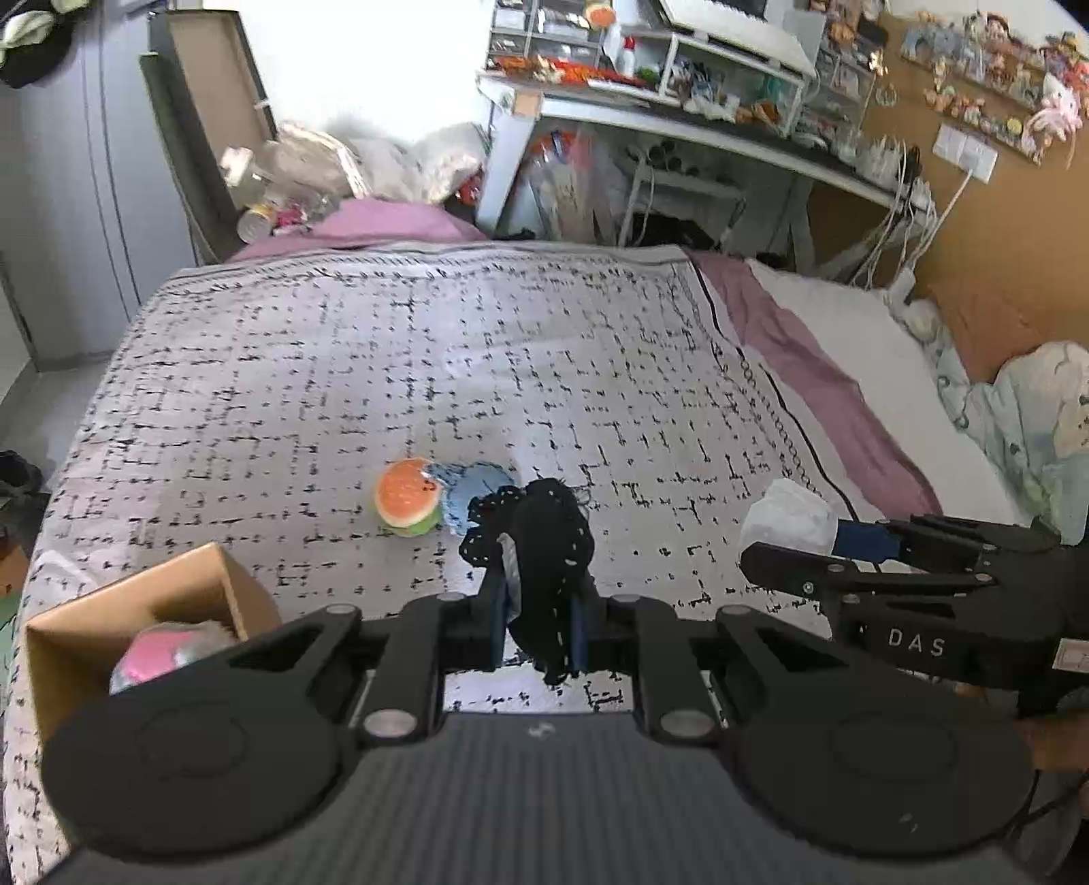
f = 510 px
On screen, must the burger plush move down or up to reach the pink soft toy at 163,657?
Down.

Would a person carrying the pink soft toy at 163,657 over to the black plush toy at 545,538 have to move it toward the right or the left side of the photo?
Right.

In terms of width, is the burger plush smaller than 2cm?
Nope.

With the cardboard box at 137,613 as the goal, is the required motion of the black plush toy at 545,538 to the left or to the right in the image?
Left.

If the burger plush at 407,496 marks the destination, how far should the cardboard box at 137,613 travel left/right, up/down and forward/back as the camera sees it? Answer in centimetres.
Right: 14.1cm / up: 6.3cm / forward: 13.1cm.

